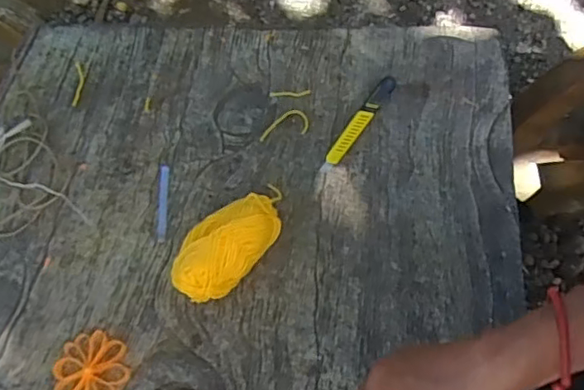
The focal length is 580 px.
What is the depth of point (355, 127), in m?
0.64
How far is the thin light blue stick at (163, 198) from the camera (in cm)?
61.8
